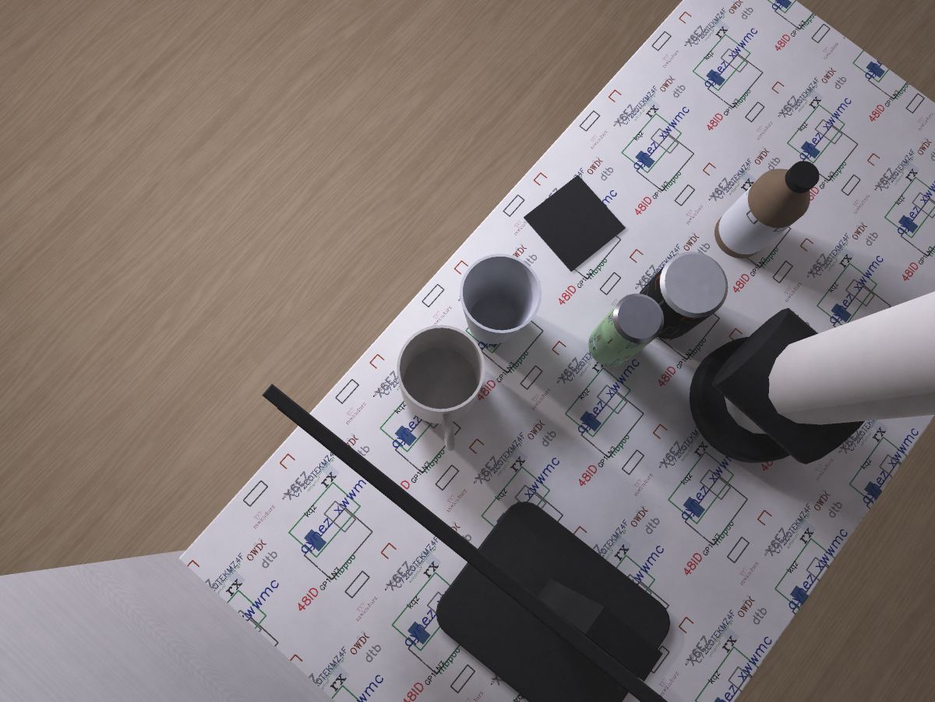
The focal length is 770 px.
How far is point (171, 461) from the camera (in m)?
1.694
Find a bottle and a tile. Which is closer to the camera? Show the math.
Bottle: pixel (766, 210), depth ~ 83.1 cm
Tile: pixel (574, 223), depth ~ 94.8 cm
Comparison: 83.1 < 94.8
Closer to the camera: bottle
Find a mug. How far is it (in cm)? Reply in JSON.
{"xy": [440, 376], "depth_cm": 89.9}
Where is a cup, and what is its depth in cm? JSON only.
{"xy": [499, 297], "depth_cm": 92.2}
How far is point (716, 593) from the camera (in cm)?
86.6
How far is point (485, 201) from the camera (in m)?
1.855
